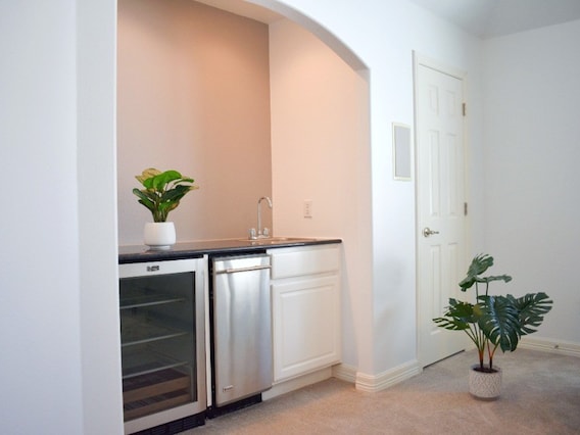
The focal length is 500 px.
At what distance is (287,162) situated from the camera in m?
3.72

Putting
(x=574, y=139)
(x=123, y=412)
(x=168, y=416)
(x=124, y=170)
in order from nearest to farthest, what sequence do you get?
(x=123, y=412), (x=168, y=416), (x=124, y=170), (x=574, y=139)

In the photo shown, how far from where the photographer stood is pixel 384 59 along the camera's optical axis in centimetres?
326

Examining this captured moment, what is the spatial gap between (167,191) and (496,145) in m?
2.95

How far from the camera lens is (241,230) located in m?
3.67

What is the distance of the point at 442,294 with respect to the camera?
3.79m

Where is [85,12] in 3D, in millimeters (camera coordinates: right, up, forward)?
(-747, 747, 1804)

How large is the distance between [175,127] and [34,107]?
5.37 feet

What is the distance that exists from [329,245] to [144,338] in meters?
1.36

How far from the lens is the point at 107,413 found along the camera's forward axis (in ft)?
6.05

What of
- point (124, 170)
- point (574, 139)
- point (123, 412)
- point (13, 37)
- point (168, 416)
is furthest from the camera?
point (574, 139)

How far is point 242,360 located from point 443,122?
2.39 meters

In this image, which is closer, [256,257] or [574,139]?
[256,257]

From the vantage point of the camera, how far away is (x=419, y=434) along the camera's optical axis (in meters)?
2.48

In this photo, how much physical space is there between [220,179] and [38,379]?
210 cm

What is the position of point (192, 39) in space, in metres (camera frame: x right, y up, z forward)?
(-0.67, 1.22, 3.38)

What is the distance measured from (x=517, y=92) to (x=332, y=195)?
1.99m

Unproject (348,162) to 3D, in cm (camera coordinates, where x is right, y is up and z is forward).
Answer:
(39, 36, 329)

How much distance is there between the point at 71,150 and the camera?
1759 mm

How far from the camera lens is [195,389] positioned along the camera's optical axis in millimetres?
2562

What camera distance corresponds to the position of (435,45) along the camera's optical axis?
148 inches
